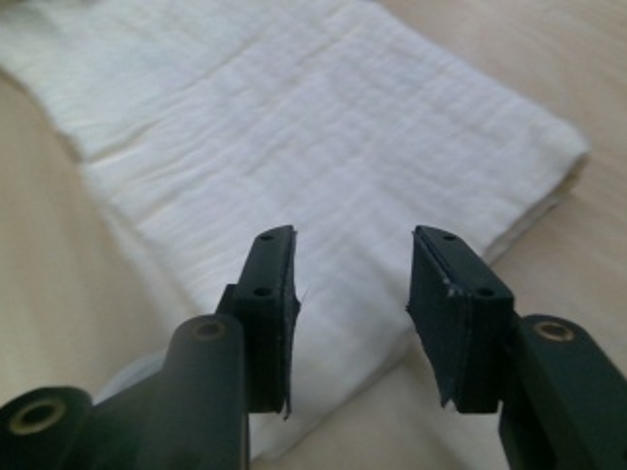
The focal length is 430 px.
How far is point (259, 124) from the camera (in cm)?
18.1
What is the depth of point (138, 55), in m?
0.220
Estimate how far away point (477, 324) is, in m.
0.071
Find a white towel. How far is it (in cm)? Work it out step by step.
Pixel: (257, 114)
Edges: (122, 246), (418, 37)
Size in pixels = sqrt((418 - 122)**2 + (246 - 37)**2) = 362 px
Actual size ~ 15.6 cm
Distance from the camera = focal length * actual size / size in pixels = 430 * 15.6 / 362 = 18.5 cm
